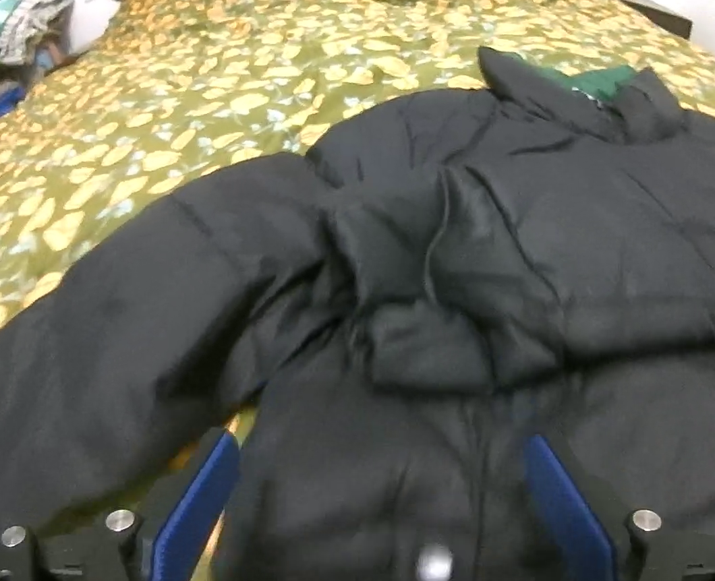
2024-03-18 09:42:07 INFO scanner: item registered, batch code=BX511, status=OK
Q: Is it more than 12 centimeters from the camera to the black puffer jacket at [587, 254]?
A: yes
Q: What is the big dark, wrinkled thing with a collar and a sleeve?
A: It is a black jacket.
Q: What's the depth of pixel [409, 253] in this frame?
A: 19.2 centimeters
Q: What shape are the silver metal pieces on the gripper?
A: The silver metal pieces on the gripper are round.
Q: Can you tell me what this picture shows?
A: A black jacket is laid out on a green and yellow leaf-patterned fabric, with two blue-padded gripper fingers reaching in from the bottom edge.
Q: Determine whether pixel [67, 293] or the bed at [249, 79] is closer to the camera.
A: pixel [67, 293]
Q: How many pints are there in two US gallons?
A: 16 pints
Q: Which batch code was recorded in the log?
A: The recorded batch code was BX511.
